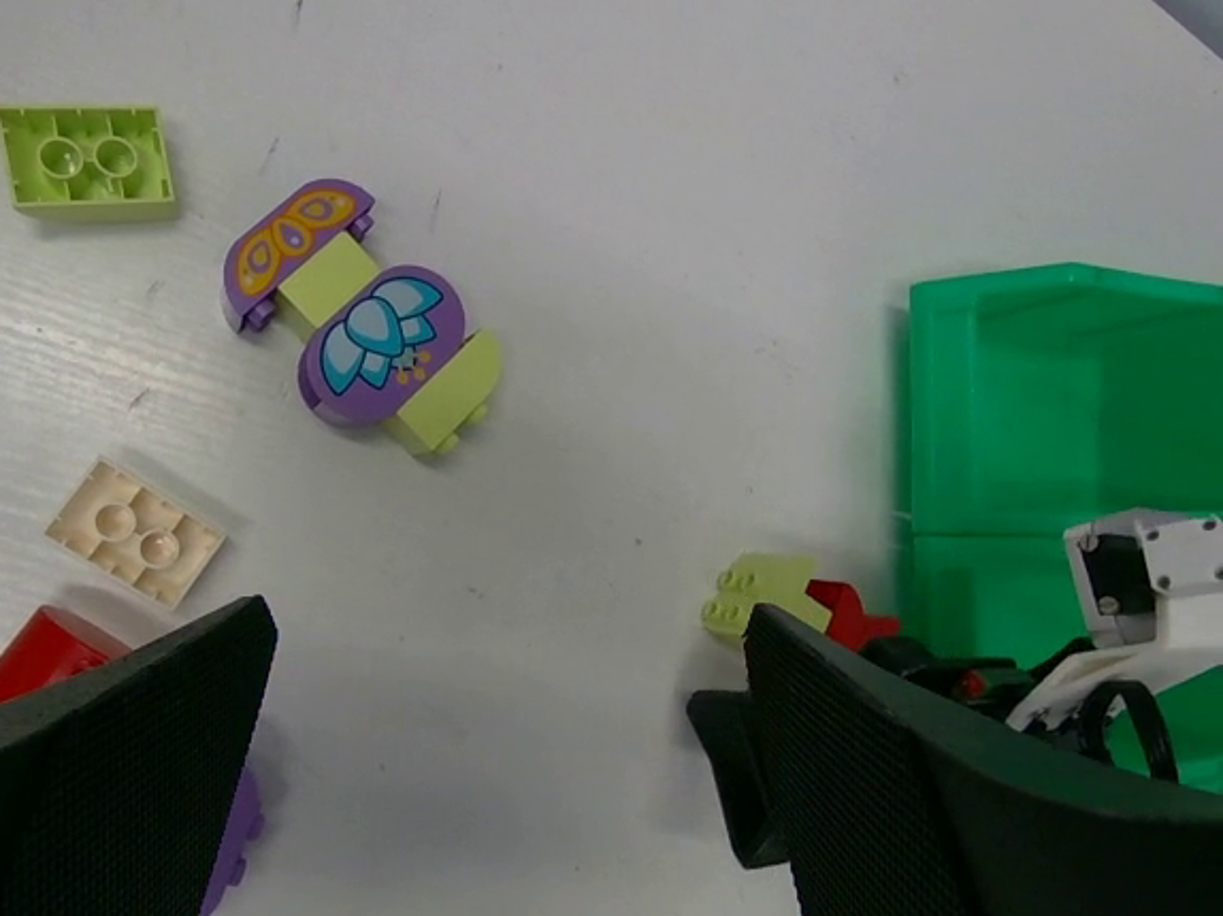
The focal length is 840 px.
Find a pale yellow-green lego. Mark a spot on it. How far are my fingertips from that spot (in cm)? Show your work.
Where the fingertips would meet: pixel (505, 615), depth: about 14.9 cm
Pale yellow-green lego: pixel (448, 403), depth: about 30.1 cm
Ahead = object depth - fingertip depth = 30.1 - 14.9 = 15.2 cm
Right of the fingertips: about -2.6 cm
Down from the fingertips: about -5.8 cm
Total distance = sqrt(ahead^2 + right^2 + down^2) = sqrt(15.2^2 + (-2.6)^2 + (-5.8)^2) = 16.5 cm
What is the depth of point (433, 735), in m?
0.332
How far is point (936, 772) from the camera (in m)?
0.079
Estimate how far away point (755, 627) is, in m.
0.149
